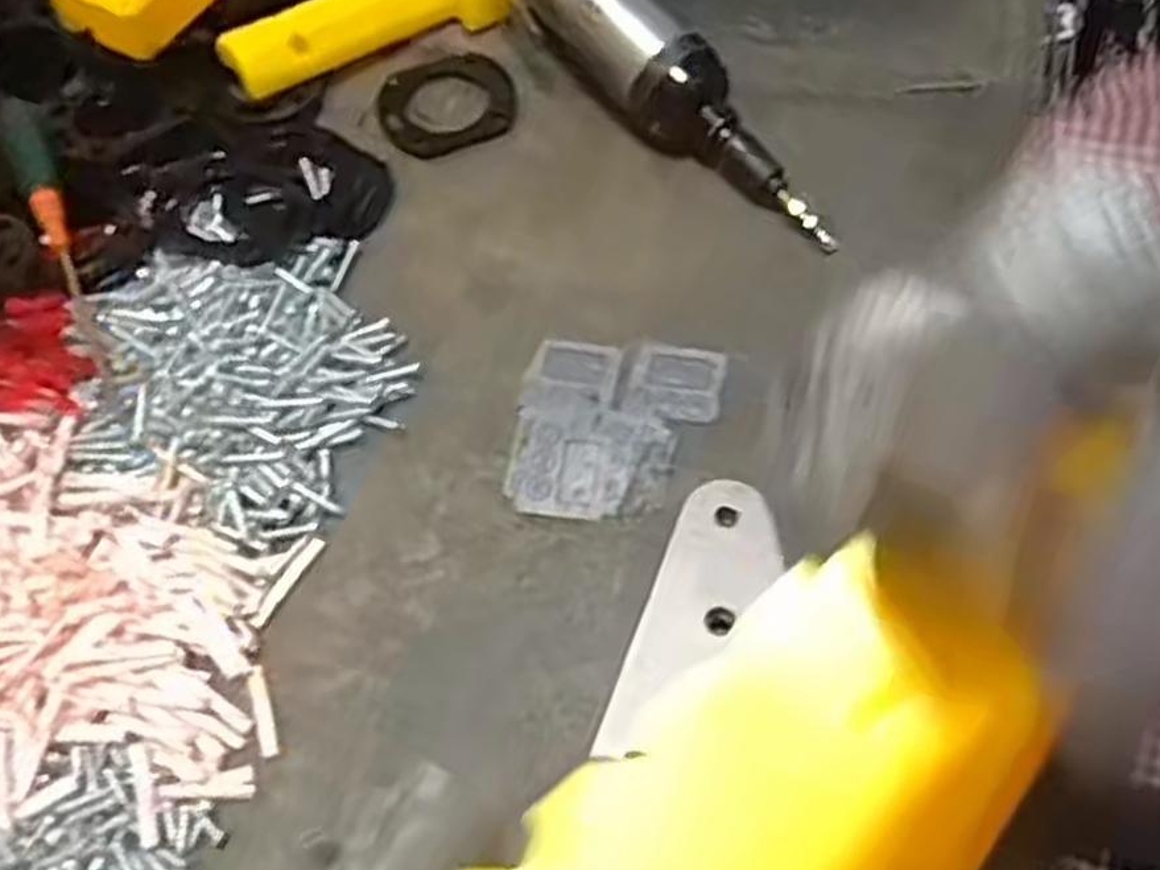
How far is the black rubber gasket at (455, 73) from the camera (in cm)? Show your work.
Edges: (380, 127), (514, 82)
True size ~ 6.1 cm
Apparent size = sqrt((514 - 380)**2 + (127 - 82)**2) = 141 px
Focal length ~ 1030 px
Depth = focal length * true size / apparent size = 1030 * 6.1 / 141 = 44.6 cm
